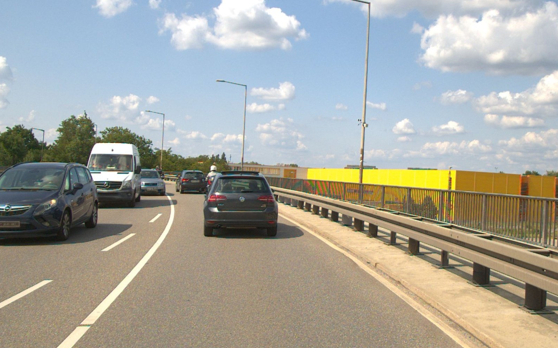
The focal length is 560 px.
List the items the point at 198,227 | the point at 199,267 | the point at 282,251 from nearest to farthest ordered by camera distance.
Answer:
1. the point at 199,267
2. the point at 282,251
3. the point at 198,227

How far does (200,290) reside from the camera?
713 centimetres

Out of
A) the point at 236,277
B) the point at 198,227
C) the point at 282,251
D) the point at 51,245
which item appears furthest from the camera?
the point at 198,227

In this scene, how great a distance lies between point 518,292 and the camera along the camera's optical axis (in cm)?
661

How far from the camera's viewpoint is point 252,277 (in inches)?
319

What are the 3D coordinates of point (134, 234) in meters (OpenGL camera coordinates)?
(-3.38, -1.36, -13.28)

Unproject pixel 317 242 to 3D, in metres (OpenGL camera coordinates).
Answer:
(0.83, -1.39, -12.05)

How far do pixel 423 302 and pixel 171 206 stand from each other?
56.9 feet

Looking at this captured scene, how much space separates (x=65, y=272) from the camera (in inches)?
336

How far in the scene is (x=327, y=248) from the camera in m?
11.1

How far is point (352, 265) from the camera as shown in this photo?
29.5ft

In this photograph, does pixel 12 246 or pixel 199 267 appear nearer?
pixel 199 267

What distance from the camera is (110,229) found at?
47.4ft

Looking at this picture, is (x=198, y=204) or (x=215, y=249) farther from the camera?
(x=198, y=204)

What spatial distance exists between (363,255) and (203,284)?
11.7 ft

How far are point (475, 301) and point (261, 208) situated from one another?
667 centimetres

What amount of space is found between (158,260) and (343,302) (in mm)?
4077

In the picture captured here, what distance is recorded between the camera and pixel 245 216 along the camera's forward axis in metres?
12.2

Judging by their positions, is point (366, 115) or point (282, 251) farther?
point (366, 115)

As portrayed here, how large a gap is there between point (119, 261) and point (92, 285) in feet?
6.73

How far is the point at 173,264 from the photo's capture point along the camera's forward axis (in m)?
9.17

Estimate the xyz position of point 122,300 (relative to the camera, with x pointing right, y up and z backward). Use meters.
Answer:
(-1.81, -1.40, -6.59)

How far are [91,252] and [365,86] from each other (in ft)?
53.3
